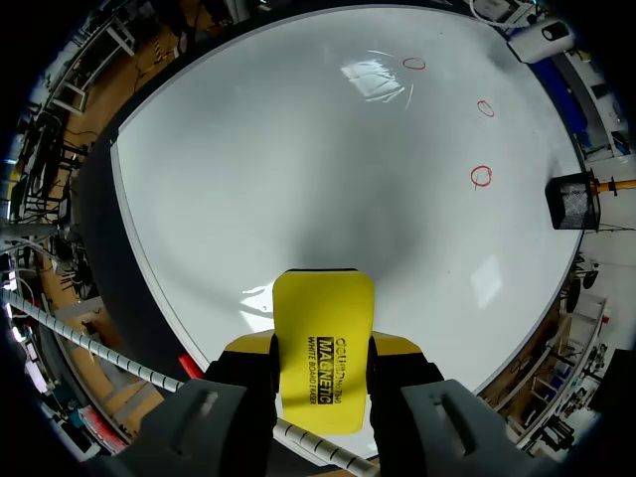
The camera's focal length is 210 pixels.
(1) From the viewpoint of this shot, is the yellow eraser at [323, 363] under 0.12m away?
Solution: yes
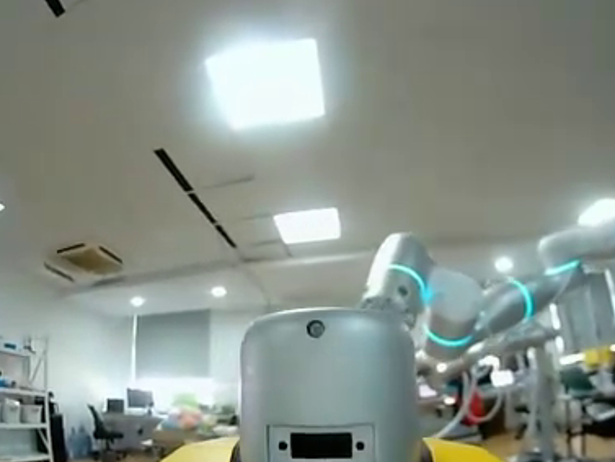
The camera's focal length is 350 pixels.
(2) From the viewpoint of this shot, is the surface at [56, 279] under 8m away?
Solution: yes
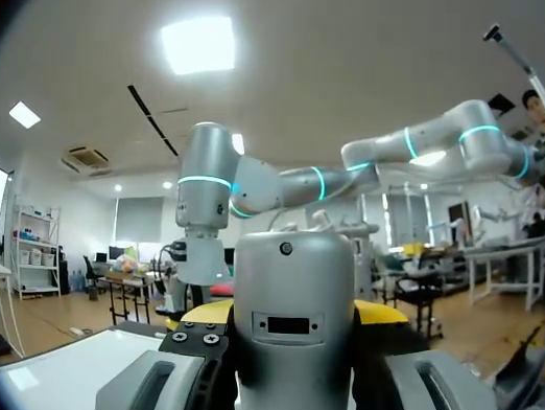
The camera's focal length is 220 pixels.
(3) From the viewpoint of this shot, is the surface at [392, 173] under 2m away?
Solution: no
